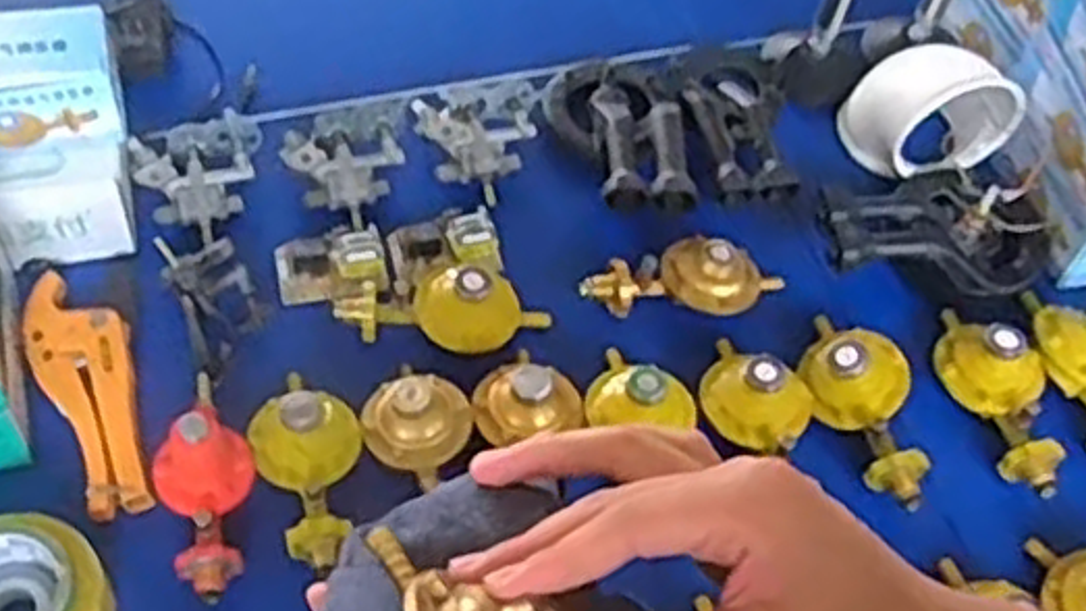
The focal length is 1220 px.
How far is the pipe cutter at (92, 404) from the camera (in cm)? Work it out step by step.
Opposite edges: (58, 272), (94, 521)
Actual span parallel to the image plane: about 19.5 cm
Apparent span = sqrt((94 - 58)^2 + (521 - 272)^2) = 252 px
Depth = focal length * actual span / apparent span = 1220 * 19.5 / 252 = 94.4 cm
